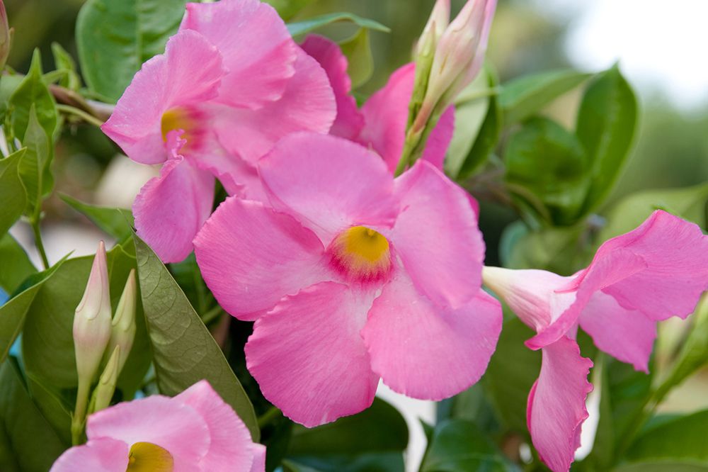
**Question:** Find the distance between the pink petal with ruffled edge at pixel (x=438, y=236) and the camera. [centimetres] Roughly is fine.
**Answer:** Roughly 28 centimetres.

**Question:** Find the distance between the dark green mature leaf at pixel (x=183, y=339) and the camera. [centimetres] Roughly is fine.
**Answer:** Roughly 31 centimetres.

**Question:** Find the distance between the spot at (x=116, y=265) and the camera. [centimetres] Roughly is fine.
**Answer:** Roughly 33 centimetres.

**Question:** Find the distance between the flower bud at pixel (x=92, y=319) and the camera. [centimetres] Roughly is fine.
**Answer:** Roughly 30 centimetres.

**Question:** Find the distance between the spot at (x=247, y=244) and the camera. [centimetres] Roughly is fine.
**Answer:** Roughly 30 centimetres.

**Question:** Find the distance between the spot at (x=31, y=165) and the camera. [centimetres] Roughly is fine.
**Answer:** Roughly 35 centimetres.

